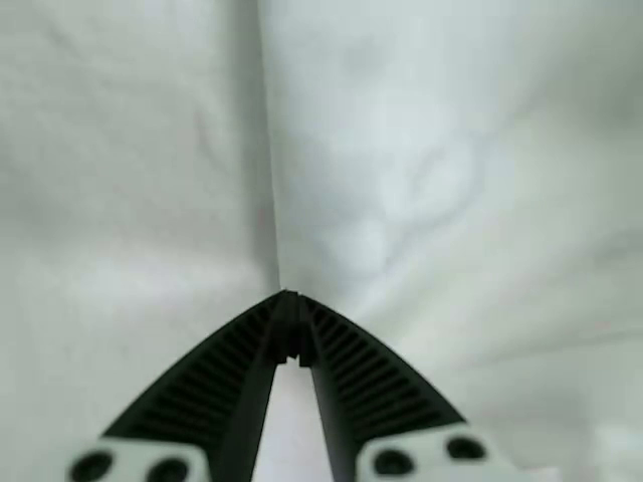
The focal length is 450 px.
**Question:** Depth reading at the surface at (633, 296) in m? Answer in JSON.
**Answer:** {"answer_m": 0.148}

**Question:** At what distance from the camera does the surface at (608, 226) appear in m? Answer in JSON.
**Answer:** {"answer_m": 0.138}

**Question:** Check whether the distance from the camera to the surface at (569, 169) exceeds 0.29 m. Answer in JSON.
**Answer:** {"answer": false}

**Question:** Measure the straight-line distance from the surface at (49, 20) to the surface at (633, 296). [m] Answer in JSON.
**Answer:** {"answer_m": 0.186}

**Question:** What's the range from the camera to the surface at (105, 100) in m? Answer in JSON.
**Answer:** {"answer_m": 0.119}

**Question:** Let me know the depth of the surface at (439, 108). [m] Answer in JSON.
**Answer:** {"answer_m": 0.123}

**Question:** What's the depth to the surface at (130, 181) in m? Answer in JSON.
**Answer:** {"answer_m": 0.127}

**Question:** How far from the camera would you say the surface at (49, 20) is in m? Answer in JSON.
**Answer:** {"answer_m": 0.111}

